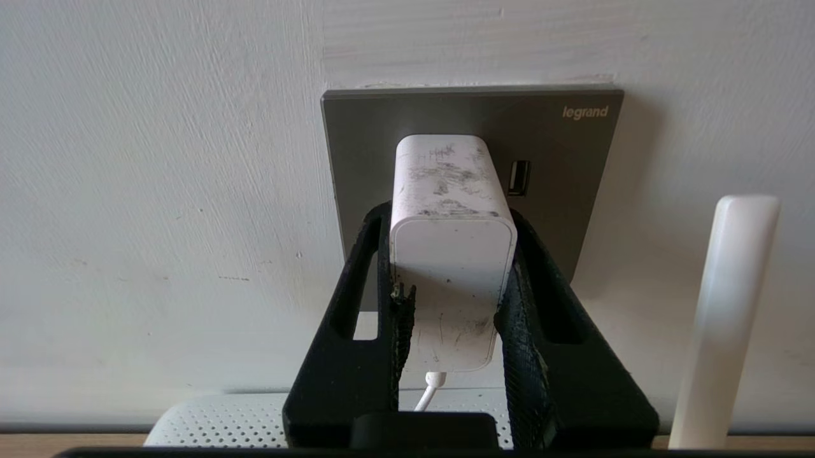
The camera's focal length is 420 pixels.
(1) Width of the white adapter near (x=454, y=236) please. Round it.
Solution: That'd be about 3 cm.
(2) Can you estimate how far the dark grey wall socket near (x=544, y=126) is from the white adapter near (x=454, y=236)? Round it.
Solution: It comes to 5 cm.
(3) In the real world, how long is the white adapter near (x=454, y=236)? Round it.
Solution: I'd guess 7 cm.
